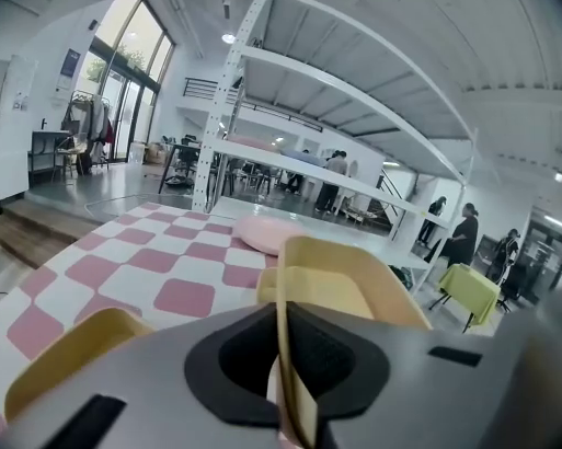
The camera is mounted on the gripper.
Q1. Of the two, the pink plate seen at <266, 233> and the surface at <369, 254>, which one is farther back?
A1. The pink plate seen at <266, 233>.

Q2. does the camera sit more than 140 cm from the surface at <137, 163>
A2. Yes.

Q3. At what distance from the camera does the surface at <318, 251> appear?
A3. Approximately 16.7 cm.

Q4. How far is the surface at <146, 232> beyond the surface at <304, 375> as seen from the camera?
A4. Approximately 25.8 cm.

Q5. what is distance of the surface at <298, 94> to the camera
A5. Approximately 83.1 cm.

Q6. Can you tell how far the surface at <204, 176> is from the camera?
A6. Approximately 63.2 cm.

